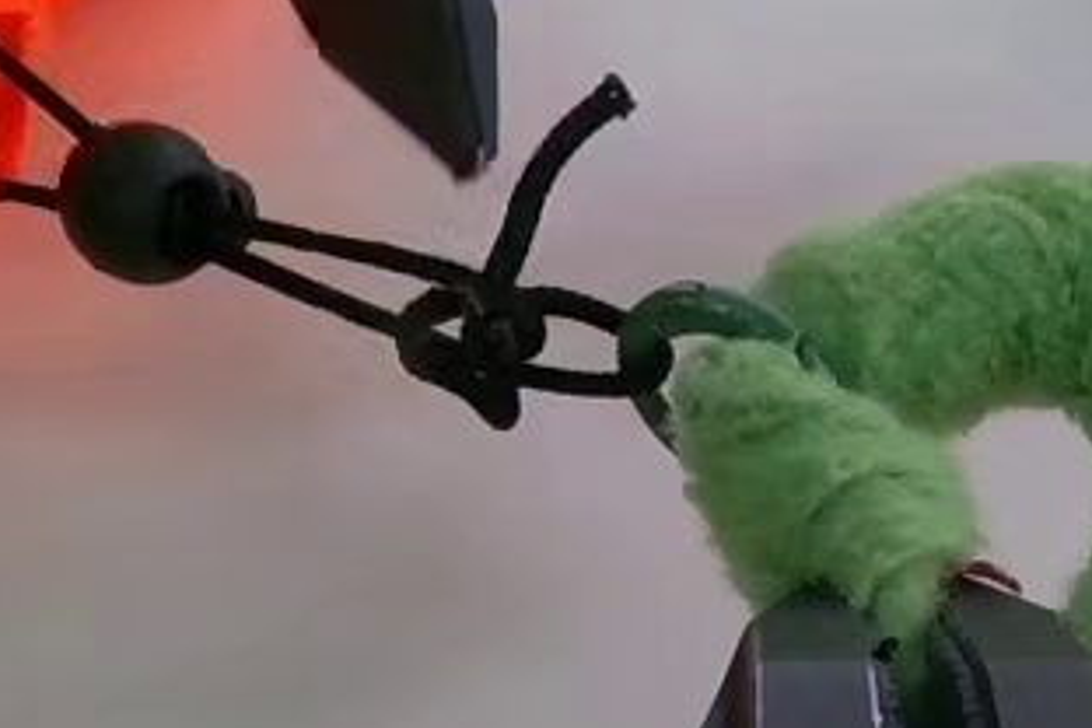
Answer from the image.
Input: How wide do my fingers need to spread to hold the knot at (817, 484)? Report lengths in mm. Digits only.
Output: 17
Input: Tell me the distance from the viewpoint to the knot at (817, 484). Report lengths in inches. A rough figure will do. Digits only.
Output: 4
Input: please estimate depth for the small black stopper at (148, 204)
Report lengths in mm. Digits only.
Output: 158
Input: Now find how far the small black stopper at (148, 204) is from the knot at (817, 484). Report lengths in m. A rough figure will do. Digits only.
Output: 0.10
